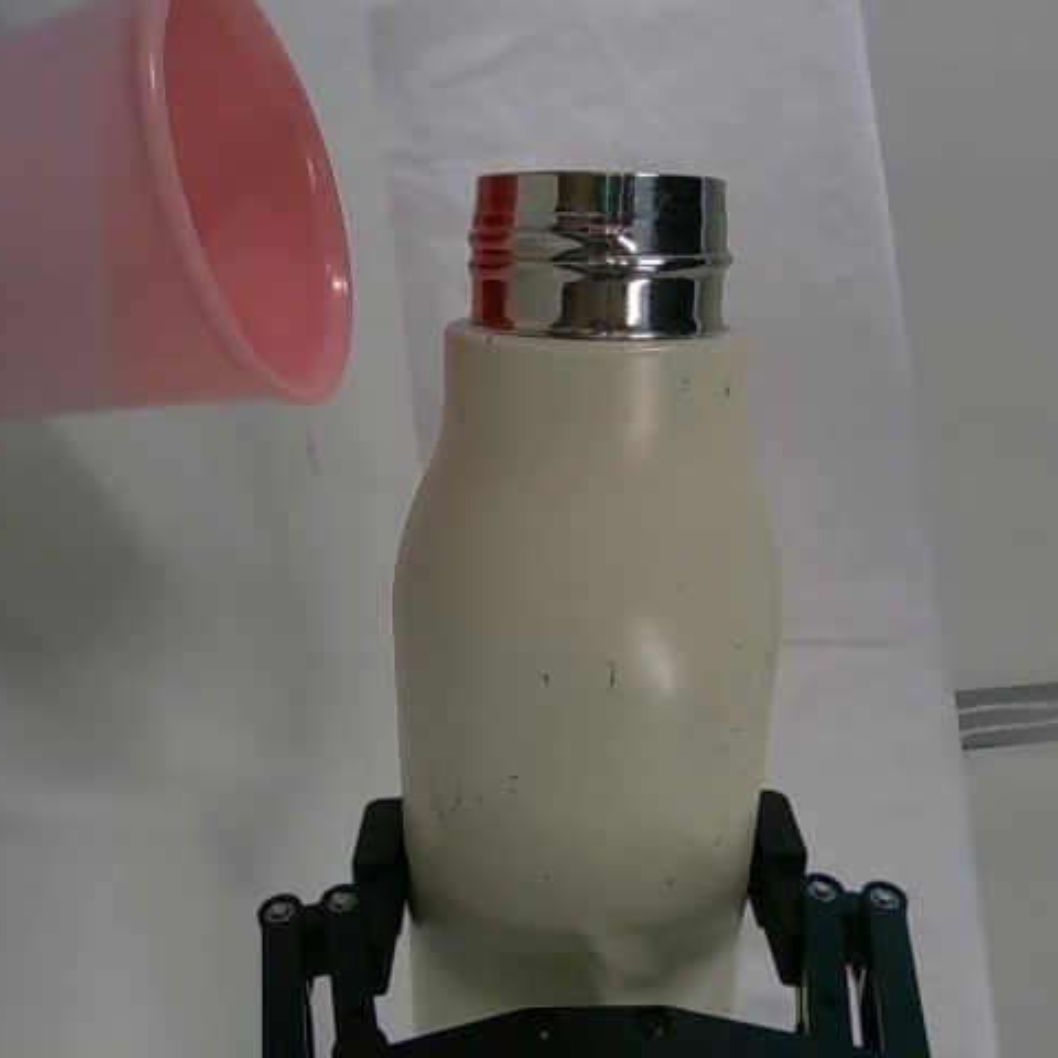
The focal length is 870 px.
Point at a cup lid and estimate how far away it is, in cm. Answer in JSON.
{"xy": [95, 245], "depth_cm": 11.7}
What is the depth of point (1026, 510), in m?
0.75
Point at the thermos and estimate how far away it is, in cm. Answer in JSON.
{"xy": [591, 662], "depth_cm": 13.0}
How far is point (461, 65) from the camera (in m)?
0.58
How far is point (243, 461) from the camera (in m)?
0.31
